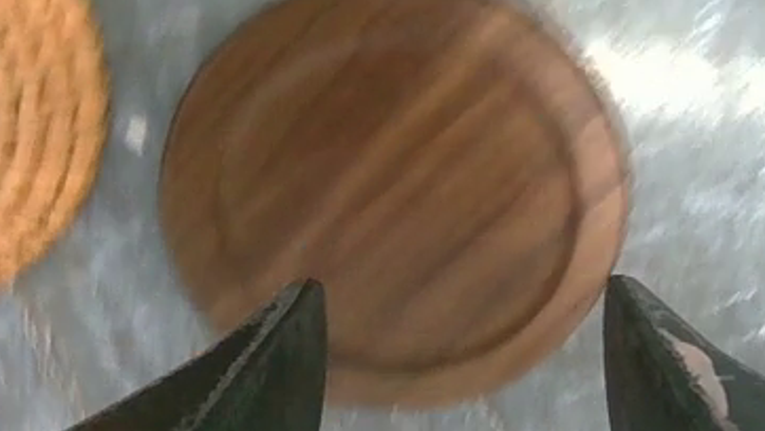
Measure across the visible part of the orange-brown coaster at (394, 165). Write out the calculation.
True size ≈ 9.0 cm
Edges: (207, 62), (586, 308)
Apparent size = √((586 − 207)² + (308 − 62)²) = 452 px
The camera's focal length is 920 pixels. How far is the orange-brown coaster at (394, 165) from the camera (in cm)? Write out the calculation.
Distance from the camera = focal length × true size ÷ apparent size = 920 × 9.0 ÷ 452 = 18.3 cm
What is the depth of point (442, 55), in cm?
17.0
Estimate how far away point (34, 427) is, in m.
0.20
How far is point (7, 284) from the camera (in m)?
0.18
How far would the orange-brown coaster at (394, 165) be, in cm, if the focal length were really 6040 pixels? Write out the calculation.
Distance from the camera = focal length × true size ÷ apparent size = 6040 × 9.0 ÷ 452 = 120.3 cm
